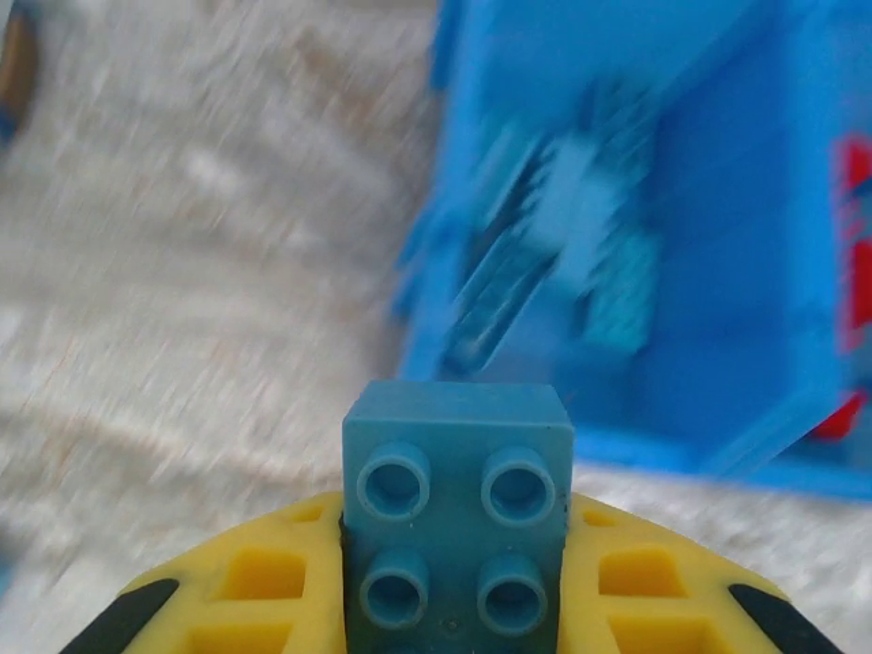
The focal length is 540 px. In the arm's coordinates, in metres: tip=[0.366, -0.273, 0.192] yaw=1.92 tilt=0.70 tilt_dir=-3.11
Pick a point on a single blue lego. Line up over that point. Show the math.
Single blue lego: pixel (457, 477)
Going straight down, the gripper lands at: (450, 528)
Gap right in the picture: about -0.005 m
Gap up in the picture: about 0.010 m
Picture right, in the arm's axes = (cos(yaw), sin(yaw)) = (cos(1.92), sin(1.92)) = (-0.342, 0.940)
Picture up, in the arm's axes = (-sin(yaw), cos(yaw)) = (-0.940, -0.342)
Move = gap right * picture right + gap up * picture up = -0.005 * (-0.342, 0.940) + 0.010 * (-0.940, -0.342) = (-0.008, -0.008) m
Goal = tip + move = (0.366, -0.273) + (-0.008, -0.008) = (0.358, -0.281) m
Distance to move = sqrt((-0.008)^2 + (-0.008)^2) = 0.011 m
Lined up before the move (within 0.02 m)? 0.011 < 0.02, so yes
